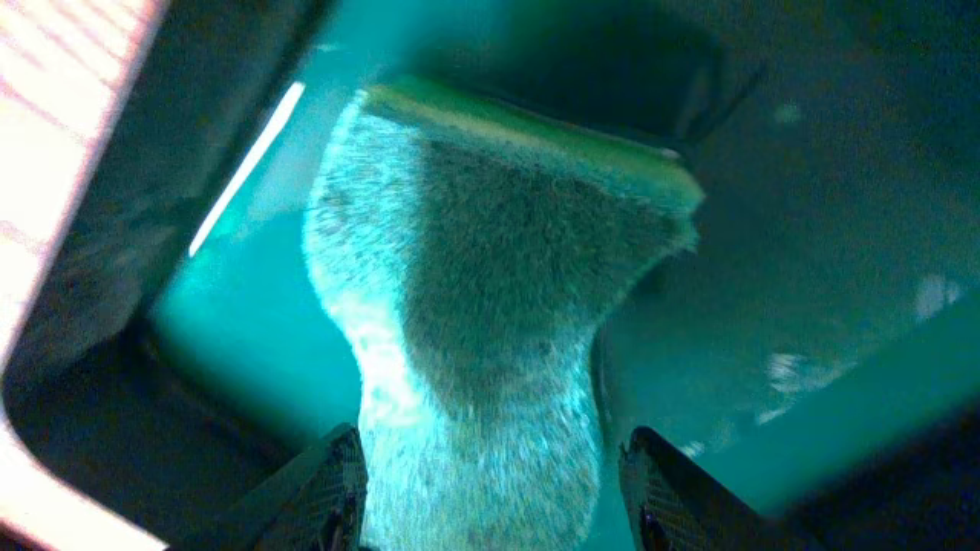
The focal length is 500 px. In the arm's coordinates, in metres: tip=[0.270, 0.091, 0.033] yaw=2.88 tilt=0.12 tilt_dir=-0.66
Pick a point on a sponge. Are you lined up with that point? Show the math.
Sponge: pixel (490, 276)
Where the gripper would land: (498, 396)
Gap right in the image ≈ -0.002 m
Gap up in the image ≈ 0.028 m
Image right, in the arm's axes = (cos(yaw), sin(yaw)) = (cos(2.88), sin(2.88)) = (-0.966, 0.259)
Image up, in the arm's axes = (-sin(yaw), cos(yaw)) = (-0.259, -0.966)
Move = gap right × image right + gap up × image up = -0.002 × (-0.966, 0.259) + 0.028 × (-0.259, -0.966) = (-0.005, -0.028) m
Target = tip + move = (0.270, 0.091) + (-0.005, -0.028) = (0.265, 0.063) m
Length of the move = √((-0.005)² + (-0.028)²) = 0.028 m
Lined up (within 0.02 m)? 0.028 ≥ 0.02, so no
